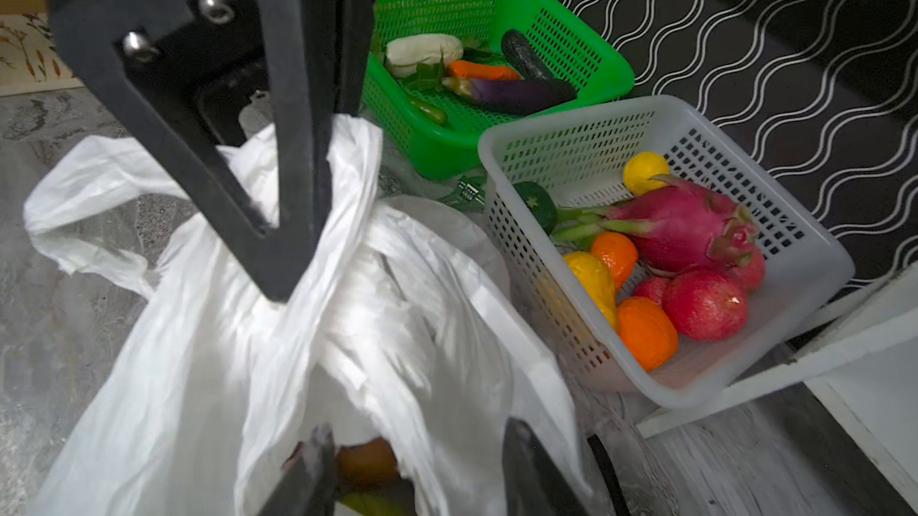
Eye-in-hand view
What left-right and up-down translation of the end effector aligns it with the bag at x=398, y=349, leaving depth alone?
Left 4 millimeters; up 18 millimeters
I need the approach-axis distance from the fingertips to the bag at x=398, y=349.
9 millimeters
